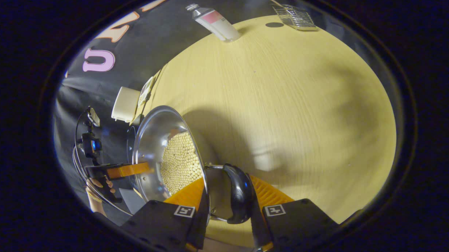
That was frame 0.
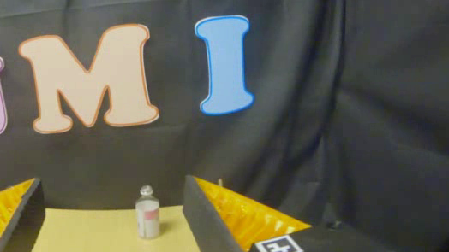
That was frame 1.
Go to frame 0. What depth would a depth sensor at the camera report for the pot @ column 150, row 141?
around 25.8 centimetres
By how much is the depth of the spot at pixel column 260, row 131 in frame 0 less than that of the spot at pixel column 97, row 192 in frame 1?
64.1 centimetres
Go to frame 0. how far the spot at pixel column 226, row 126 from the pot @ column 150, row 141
around 21.1 centimetres
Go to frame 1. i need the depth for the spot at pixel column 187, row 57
around 75.7 centimetres
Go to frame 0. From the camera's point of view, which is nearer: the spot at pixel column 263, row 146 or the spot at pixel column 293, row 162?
the spot at pixel column 293, row 162
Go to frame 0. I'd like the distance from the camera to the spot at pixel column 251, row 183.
around 10.6 centimetres
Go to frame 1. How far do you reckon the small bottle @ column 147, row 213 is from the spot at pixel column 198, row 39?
around 56.0 centimetres
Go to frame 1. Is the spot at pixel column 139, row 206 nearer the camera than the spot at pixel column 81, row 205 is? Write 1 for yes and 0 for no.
1
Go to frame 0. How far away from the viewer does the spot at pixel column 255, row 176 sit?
around 14.9 centimetres
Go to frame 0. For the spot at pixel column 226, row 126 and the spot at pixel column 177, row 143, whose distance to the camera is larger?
the spot at pixel column 177, row 143
